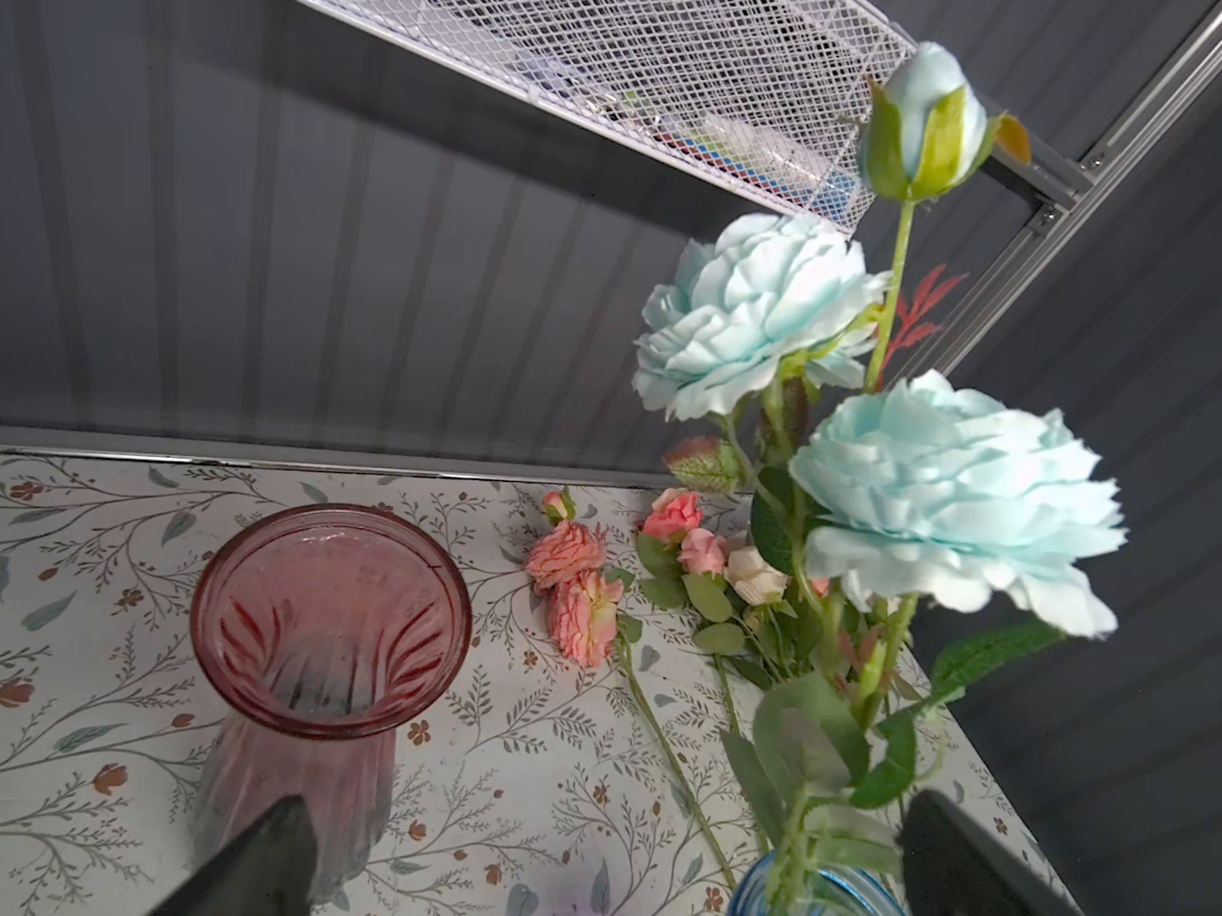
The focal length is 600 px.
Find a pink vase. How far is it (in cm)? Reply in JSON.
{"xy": [332, 604], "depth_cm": 26.6}
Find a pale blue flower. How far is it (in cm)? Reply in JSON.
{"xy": [965, 504], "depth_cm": 12.4}
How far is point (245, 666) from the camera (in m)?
0.221
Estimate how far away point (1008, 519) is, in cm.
12.3
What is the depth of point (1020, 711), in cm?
69.6
